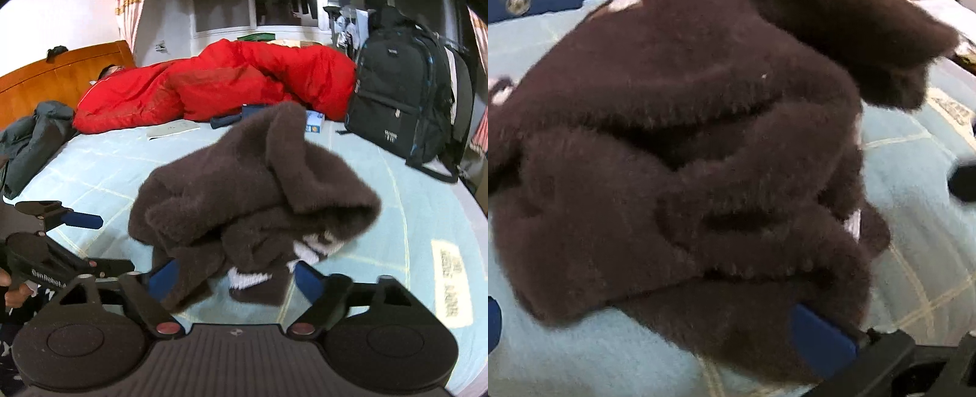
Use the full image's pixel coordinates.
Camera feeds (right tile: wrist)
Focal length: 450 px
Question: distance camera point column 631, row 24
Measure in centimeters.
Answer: 23.8

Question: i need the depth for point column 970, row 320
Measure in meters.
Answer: 0.277

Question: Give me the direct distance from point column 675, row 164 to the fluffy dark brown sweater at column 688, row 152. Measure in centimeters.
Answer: 0.8

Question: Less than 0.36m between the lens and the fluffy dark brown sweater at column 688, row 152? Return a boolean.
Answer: True

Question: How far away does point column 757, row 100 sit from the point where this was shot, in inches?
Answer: 7.4

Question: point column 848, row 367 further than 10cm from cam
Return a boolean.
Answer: False

